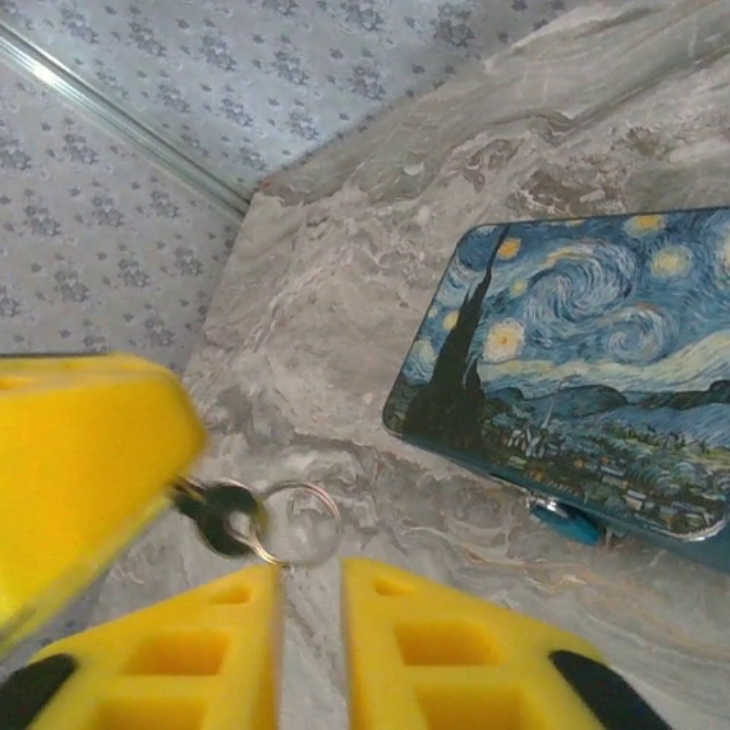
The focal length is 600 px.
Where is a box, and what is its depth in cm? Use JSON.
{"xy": [609, 373], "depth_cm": 23.5}
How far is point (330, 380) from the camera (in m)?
0.51
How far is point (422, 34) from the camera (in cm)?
55.3
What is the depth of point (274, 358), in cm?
60.2
